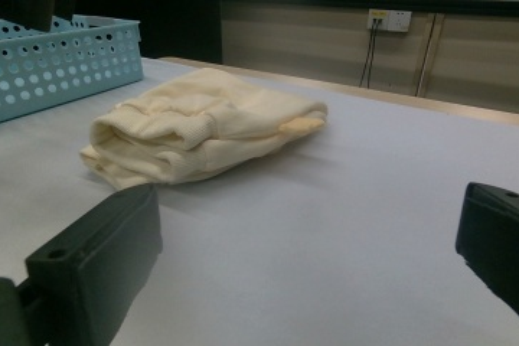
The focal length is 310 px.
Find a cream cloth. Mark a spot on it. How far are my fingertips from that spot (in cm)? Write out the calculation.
Where the fingertips would meet: at (303, 191), depth ≈ 11.2 cm
Cream cloth: at (208, 121), depth ≈ 22.9 cm
Forward = object depth − fingertip depth = 22.9 − 11.2 = 11.7 cm
Right of the fingertips ≈ -6.1 cm
Down from the fingertips ≈ -4.4 cm
Total distance = √(forward² + right² + down²) = √(11.7² + (-6.1)² + (-4.4)²) = 13.9 cm
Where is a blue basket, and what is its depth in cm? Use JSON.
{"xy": [41, 69], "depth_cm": 36.8}
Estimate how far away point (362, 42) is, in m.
1.39
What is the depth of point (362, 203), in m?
0.23
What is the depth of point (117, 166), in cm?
24.0
